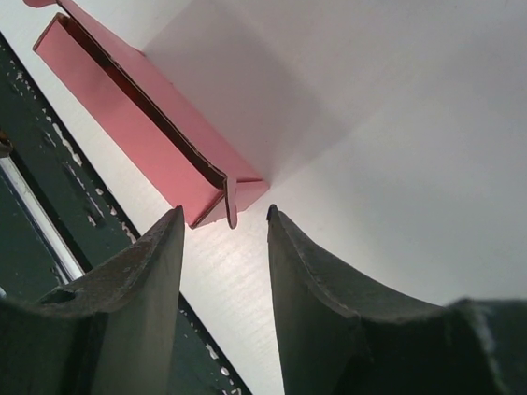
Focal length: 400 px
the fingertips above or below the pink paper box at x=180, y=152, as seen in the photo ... below
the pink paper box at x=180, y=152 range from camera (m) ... 0.18
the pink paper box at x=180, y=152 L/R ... left
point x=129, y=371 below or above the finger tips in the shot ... below
